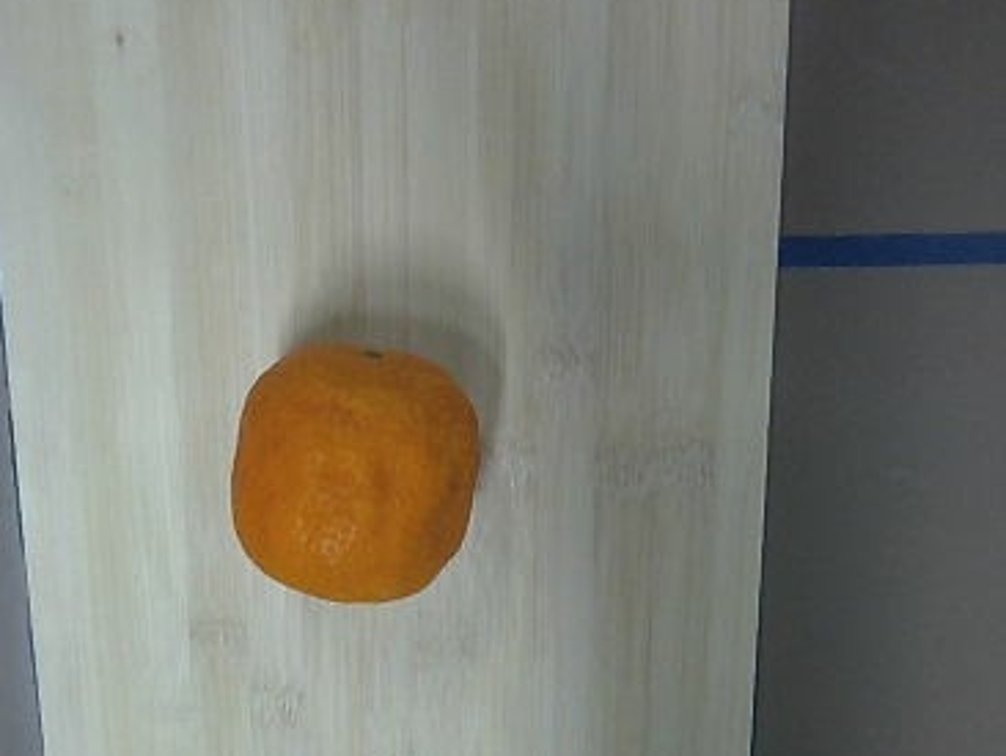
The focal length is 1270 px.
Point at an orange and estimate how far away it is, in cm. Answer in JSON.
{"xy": [361, 474], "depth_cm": 34.3}
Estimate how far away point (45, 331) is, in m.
0.401
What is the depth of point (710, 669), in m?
0.428
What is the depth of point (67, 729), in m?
0.436
